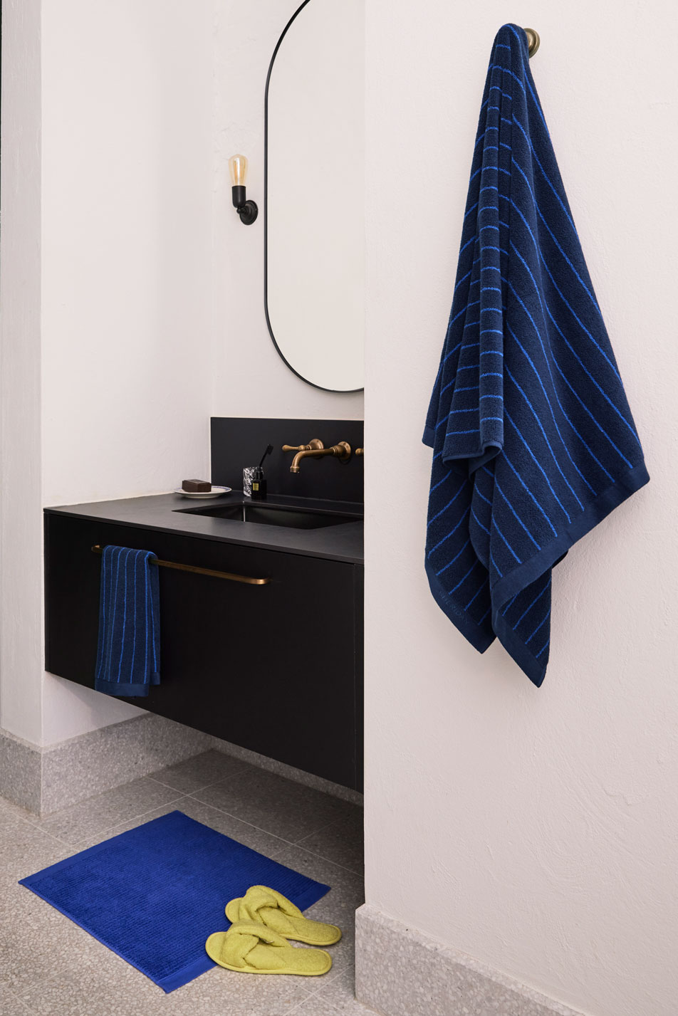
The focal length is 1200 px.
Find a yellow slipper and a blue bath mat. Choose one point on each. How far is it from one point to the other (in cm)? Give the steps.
Yellow slipper: pixel (263, 952), depth ≈ 231.2 cm
Blue bath mat: pixel (163, 891), depth ≈ 252.0 cm
Offset in the image plane ≈ 23.0 cm
Depth offset = 252.0 - 231.2 = 20.8 cm
Straight-line distance = sqrt(offset in the image plane^2 + depth offset^2) = sqrt(23.0^2 + 20.8^2) = 31.0 cm
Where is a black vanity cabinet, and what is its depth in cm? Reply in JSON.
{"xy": [228, 639], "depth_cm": 245.8}
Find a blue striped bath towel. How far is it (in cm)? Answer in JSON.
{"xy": [520, 385], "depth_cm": 183.7}
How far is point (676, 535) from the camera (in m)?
1.847
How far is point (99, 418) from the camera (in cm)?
293.7
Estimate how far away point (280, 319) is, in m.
3.007
